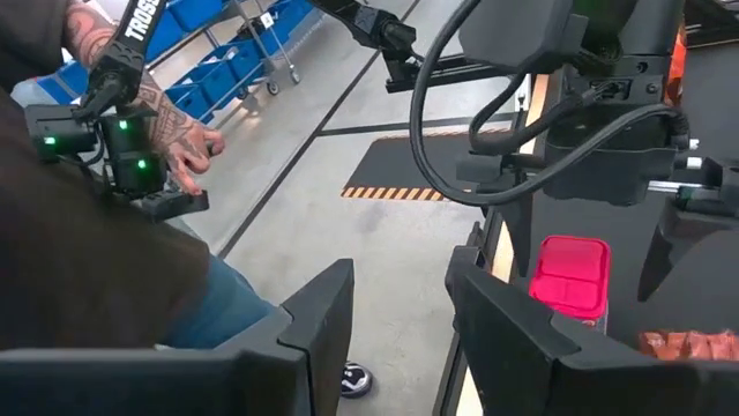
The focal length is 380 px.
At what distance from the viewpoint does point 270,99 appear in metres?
3.452

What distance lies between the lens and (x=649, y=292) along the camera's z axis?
0.249 meters

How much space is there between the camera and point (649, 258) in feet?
0.809

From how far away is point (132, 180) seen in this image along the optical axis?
1.293 ft

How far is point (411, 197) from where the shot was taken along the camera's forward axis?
1.785 m

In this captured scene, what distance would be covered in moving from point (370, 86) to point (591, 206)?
2618mm

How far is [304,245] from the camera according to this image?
1.853 m

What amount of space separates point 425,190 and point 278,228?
2.714ft

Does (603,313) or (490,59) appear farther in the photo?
(603,313)

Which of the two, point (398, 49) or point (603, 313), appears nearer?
point (603, 313)

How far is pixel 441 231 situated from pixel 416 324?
423 mm

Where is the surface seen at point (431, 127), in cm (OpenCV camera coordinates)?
(33.8, -46.5, 212.0)

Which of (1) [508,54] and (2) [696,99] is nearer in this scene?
(1) [508,54]

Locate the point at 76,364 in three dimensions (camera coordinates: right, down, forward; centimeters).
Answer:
(-2.7, 1.4, 3.4)

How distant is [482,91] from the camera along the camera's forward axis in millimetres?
2178

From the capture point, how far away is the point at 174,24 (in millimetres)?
2453

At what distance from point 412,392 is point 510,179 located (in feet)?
3.502

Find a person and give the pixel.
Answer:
[104, 231]
